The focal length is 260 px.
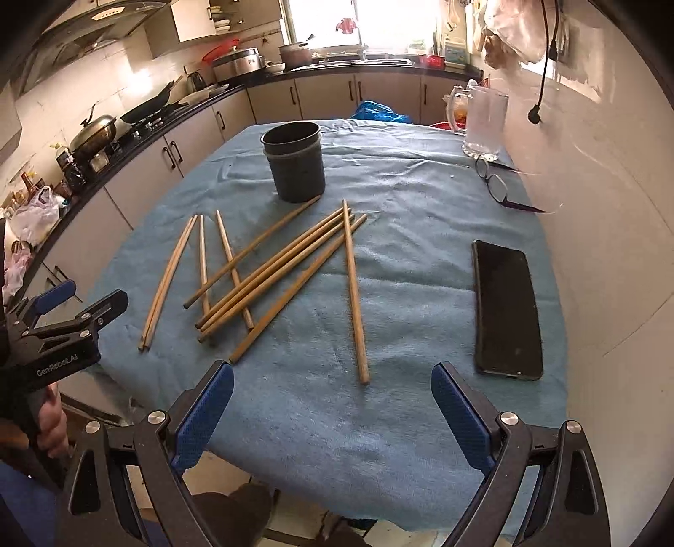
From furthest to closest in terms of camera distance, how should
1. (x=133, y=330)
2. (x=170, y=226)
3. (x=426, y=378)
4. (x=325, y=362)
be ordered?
(x=170, y=226), (x=133, y=330), (x=325, y=362), (x=426, y=378)

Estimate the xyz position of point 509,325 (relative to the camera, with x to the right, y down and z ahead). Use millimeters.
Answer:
(172, 34, 207)

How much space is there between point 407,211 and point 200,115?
135.2 centimetres

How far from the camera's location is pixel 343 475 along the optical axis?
0.160 m

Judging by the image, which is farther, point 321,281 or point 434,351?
point 321,281

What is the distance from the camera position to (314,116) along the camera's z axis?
1361mm

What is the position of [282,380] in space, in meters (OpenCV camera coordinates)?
(-0.044, 0.078, 0.214)

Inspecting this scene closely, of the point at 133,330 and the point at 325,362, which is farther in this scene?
the point at 133,330

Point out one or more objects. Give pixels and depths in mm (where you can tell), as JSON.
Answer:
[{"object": "black phone", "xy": [505, 307], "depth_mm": 219}, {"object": "single chopstick", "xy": [354, 290], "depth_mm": 251}, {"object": "clear jug", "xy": [482, 121]}]

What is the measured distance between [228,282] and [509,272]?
1.064 ft

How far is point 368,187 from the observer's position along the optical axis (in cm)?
36.5

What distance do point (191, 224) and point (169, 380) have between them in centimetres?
25.7

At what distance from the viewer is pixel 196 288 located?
0.941ft

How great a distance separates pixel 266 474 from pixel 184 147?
1.399 m

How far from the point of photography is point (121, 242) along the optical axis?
0.816m

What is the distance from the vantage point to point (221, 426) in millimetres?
188

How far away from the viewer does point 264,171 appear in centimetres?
43.7

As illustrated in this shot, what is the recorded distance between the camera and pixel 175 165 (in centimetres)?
99.0
